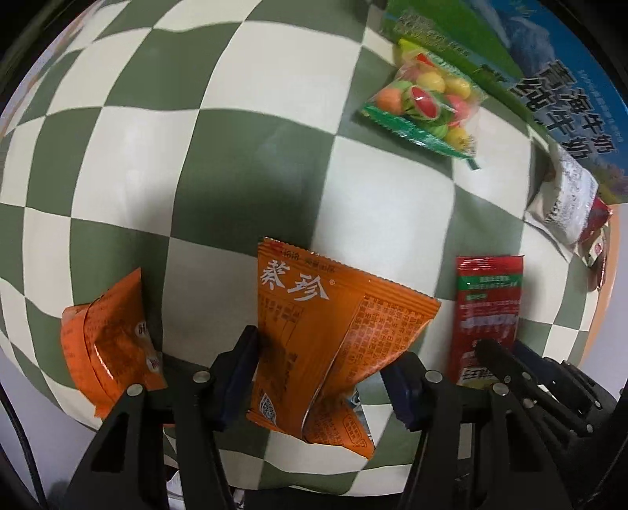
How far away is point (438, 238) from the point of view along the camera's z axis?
0.130m

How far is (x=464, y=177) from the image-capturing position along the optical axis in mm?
124

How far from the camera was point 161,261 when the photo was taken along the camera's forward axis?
0.395ft

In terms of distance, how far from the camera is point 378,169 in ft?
0.411

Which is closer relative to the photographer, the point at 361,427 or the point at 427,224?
the point at 361,427

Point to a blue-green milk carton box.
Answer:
(550, 71)

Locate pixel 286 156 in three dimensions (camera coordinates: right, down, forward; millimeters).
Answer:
(-16, -59, 120)

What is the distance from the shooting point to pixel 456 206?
0.128 metres

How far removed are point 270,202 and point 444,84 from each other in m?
0.133

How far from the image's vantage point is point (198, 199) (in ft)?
0.384

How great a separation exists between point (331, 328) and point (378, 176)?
0.285 feet

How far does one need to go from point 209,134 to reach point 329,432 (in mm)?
173

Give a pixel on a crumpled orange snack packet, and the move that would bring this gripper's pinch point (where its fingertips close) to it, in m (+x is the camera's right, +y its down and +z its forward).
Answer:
[330,334], offset (0.006, -0.009, -0.040)

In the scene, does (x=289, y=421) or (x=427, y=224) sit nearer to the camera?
(x=289, y=421)

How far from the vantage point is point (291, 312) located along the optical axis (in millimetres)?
98

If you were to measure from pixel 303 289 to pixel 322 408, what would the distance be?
55 mm

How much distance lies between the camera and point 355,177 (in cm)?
12.4

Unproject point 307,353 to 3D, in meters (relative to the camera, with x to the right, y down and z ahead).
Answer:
(-0.004, 0.035, 0.094)

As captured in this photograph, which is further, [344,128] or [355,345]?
[344,128]
